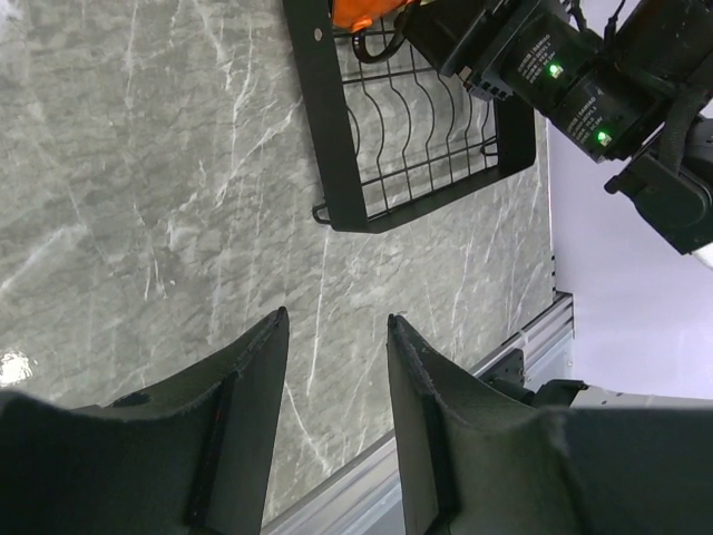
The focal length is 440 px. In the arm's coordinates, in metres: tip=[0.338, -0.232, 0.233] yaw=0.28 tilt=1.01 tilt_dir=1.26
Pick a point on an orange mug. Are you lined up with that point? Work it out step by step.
Orange mug: at (354, 16)
Going straight down, the gripper lands at: (146, 270)
Gap right in the image: about 0.142 m
Gap up in the image: about 0.196 m
Image right, in the arm's axes = (cos(yaw), sin(yaw)) = (cos(0.28), sin(0.28)) = (0.961, 0.276)
Image up, in the arm's axes = (-sin(yaw), cos(yaw)) = (-0.276, 0.961)
Move = gap right * image right + gap up * image up = 0.142 * (0.961, 0.276) + 0.196 * (-0.276, 0.961) = (0.082, 0.228) m
Target = tip + move = (0.338, -0.232) + (0.082, 0.228) = (0.420, -0.004) m
Length of the move = sqrt(0.082^2 + 0.228^2) = 0.242 m
Lined up (within 0.02 m)? 0.242 >= 0.02, so no
